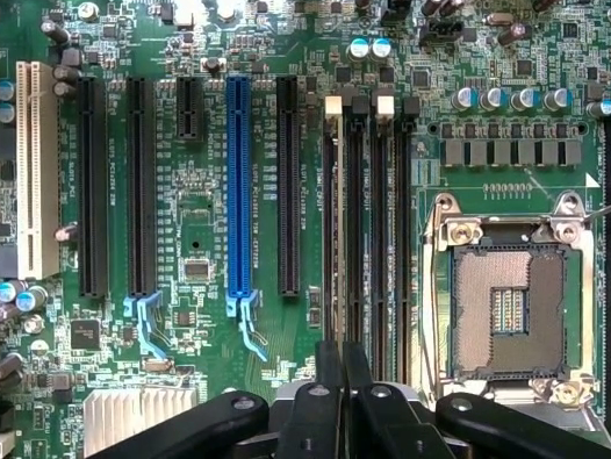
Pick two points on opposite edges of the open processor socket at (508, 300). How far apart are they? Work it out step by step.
Physical span ~ 7.8 cm
Edges: (421, 300), (594, 300)
Span in the image = 594 - 421 = 173 px
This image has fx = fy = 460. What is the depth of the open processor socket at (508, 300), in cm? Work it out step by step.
Distance = focal length * physical span / span in the image = 460 * 7.8 / 173 = 20.7 cm
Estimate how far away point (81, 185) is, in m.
0.185
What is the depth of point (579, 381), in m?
0.199
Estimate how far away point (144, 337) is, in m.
0.181
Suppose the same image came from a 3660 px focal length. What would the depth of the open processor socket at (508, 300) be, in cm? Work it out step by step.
Distance = focal length * physical span / span in the image = 3660 * 7.8 / 173 = 165.0 cm
